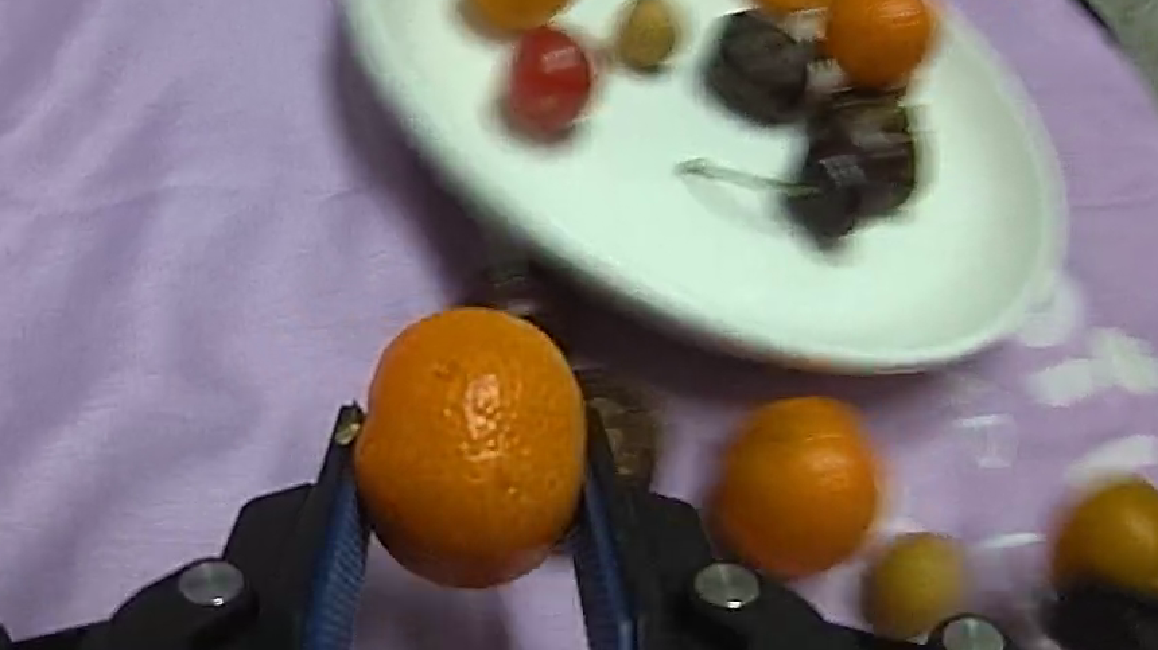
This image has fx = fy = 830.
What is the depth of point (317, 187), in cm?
21.6
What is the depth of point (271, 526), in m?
0.091
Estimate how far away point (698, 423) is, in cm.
19.4
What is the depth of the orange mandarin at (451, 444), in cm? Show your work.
True span ~ 2.8 cm
Endpoints: (362, 424), (585, 474)
Apparent span = sqrt((585 - 362)**2 + (474 - 424)**2) = 229 px
Depth = focal length * true span / apparent span = 830 * 2.8 / 229 = 10.1 cm
